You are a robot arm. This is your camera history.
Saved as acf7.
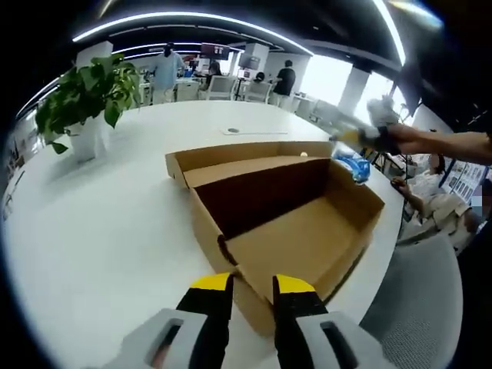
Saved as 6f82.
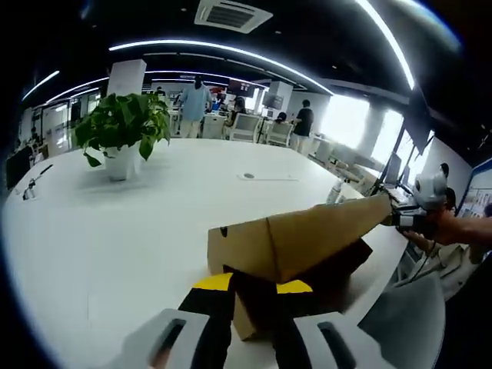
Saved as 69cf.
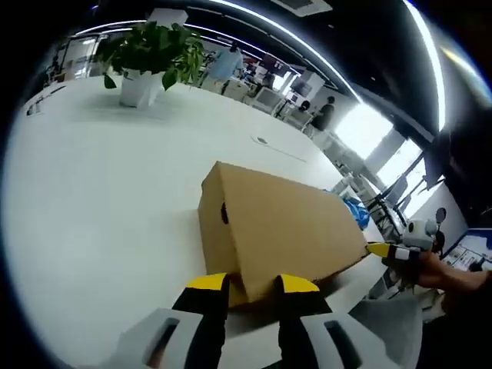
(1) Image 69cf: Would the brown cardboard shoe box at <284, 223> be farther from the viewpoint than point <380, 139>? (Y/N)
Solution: N
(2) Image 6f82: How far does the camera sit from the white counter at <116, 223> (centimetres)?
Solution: 27.5 cm
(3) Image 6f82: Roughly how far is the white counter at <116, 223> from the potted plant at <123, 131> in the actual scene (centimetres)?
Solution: 24.4 cm
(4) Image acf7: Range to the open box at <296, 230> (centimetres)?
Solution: 24.5 cm
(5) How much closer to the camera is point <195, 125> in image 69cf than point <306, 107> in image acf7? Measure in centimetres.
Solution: 321.5 cm
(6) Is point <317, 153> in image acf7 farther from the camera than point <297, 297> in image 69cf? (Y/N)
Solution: Y
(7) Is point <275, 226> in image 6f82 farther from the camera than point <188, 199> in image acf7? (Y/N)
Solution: N
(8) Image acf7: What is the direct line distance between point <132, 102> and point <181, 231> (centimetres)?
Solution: 44.3 cm
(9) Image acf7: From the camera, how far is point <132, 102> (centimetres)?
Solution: 32.1 cm
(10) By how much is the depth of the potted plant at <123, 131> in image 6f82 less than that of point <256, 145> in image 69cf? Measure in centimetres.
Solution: 22.0 cm
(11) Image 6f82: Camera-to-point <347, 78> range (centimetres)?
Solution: 276.2 cm
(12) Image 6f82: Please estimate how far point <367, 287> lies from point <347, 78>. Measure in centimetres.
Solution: 470.3 cm
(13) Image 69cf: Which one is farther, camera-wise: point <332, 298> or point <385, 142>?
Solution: point <385, 142>
